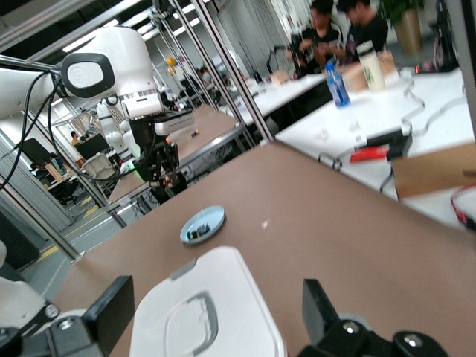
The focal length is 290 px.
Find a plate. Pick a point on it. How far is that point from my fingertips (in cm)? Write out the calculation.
Where the fingertips would meet: at (220, 284), depth: about 16.4 cm
Plate: at (212, 216), depth: about 107.3 cm
Ahead = object depth - fingertip depth = 107.3 - 16.4 = 90.9 cm
Right of the fingertips: about -9.2 cm
Down from the fingertips: about 7.6 cm
Straight-line distance = sqrt(ahead^2 + right^2 + down^2) = sqrt(90.9^2 + (-9.2)^2 + 7.6^2) = 91.7 cm
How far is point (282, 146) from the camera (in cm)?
133.5
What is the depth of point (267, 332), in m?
0.38
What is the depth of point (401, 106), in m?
1.07
